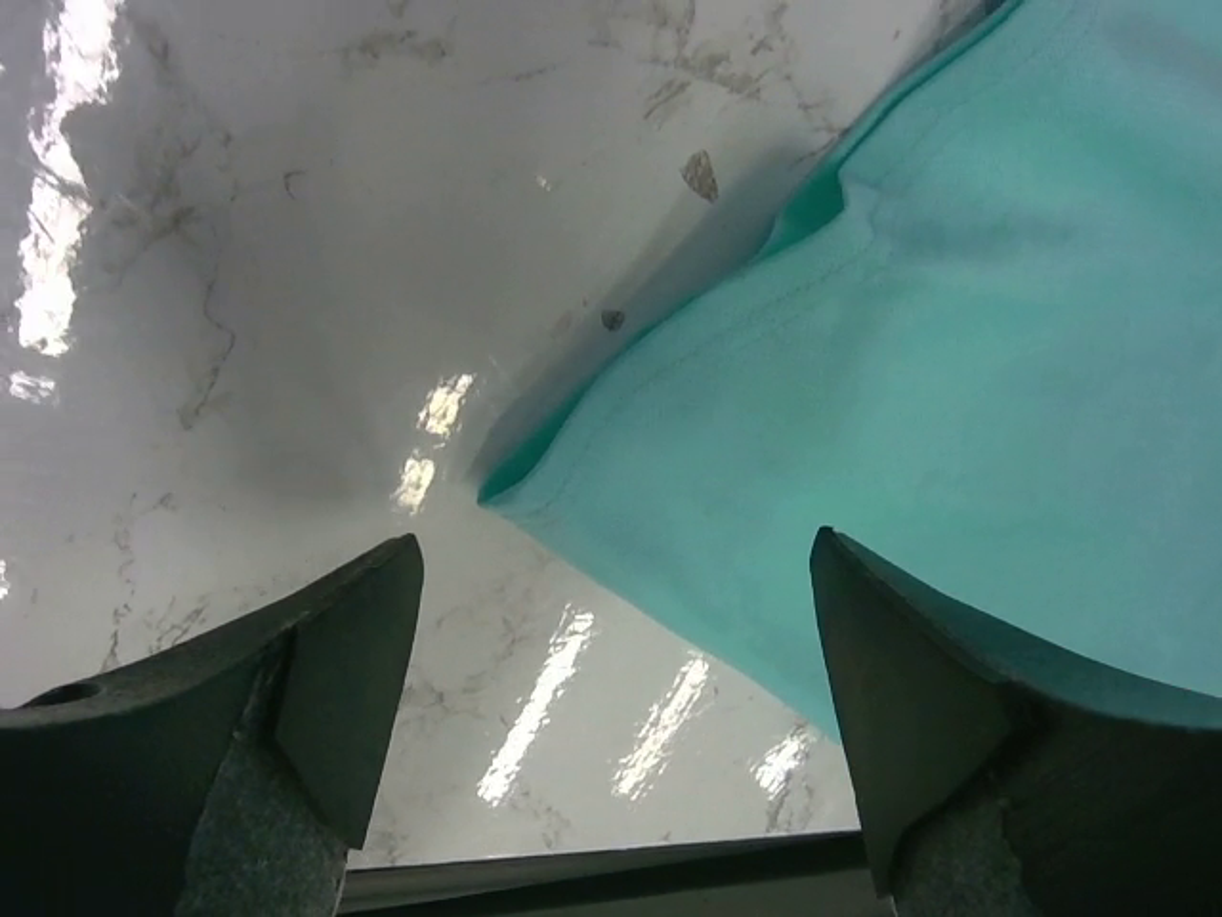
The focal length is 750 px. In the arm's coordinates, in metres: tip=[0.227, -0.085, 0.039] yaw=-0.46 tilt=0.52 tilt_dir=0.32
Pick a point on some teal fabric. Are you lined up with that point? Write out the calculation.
Teal fabric: pixel (961, 363)
Where the gripper would land: (564, 479)
Gap right in the picture ≈ 0.115 m
Gap up in the picture ≈ 0.010 m
Picture right, in the arm's axes = (cos(yaw), sin(yaw)) = (cos(-0.46), sin(-0.46)) = (0.896, -0.444)
Picture up, in the arm's axes = (-sin(yaw), cos(yaw)) = (0.444, 0.896)
Move = gap right × picture right + gap up × picture up = 0.115 × (0.896, -0.444) + 0.010 × (0.444, 0.896) = (0.107, -0.042) m
Target = tip + move = (0.227, -0.085) + (0.107, -0.042) = (0.334, -0.127) m
Length of the move = √(0.107² + (-0.042)²) = 0.115 m
Lined up (within 0.02 m)? 0.115 ≥ 0.02, so no
